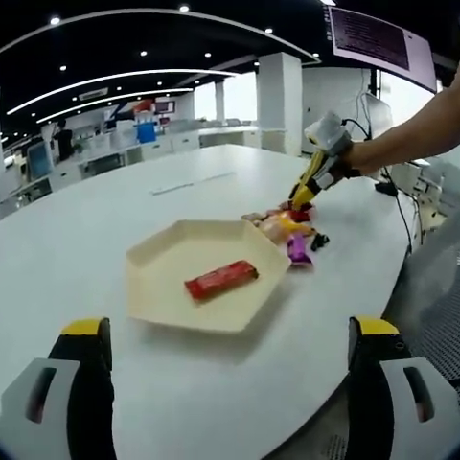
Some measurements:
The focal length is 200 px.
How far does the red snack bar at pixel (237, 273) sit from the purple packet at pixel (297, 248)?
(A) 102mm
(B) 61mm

A

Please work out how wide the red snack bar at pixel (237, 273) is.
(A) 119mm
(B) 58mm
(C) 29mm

C

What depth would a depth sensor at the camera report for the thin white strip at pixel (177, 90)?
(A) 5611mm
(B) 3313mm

A

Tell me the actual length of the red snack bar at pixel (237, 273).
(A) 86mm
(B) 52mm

A

